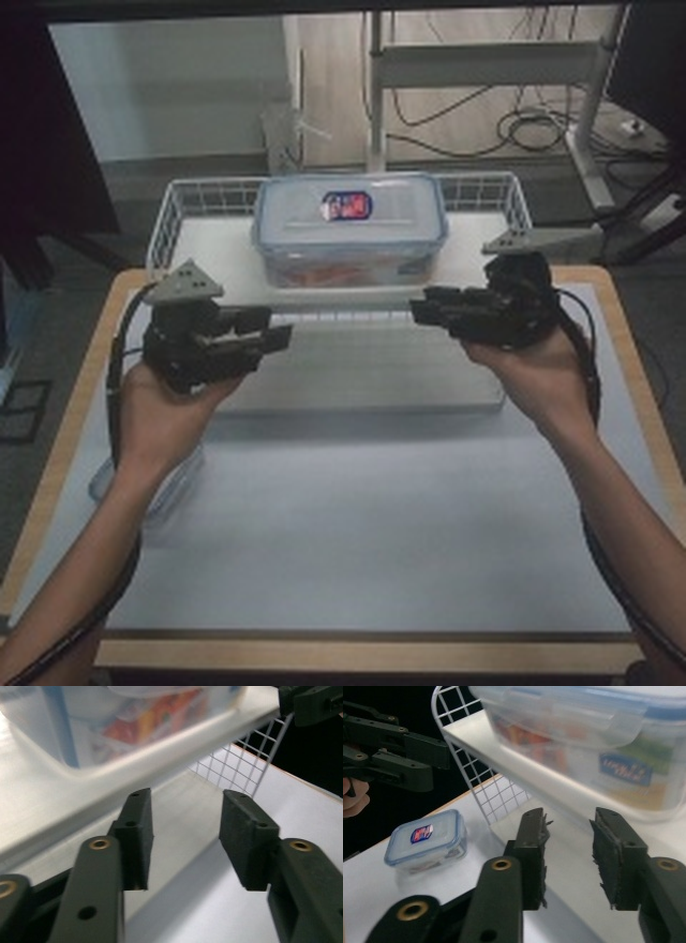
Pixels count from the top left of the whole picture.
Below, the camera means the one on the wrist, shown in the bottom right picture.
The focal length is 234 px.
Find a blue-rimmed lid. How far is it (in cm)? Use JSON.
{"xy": [426, 841], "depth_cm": 38.0}
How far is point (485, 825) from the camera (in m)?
0.450
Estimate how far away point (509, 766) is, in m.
0.210
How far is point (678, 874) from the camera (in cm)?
6.5
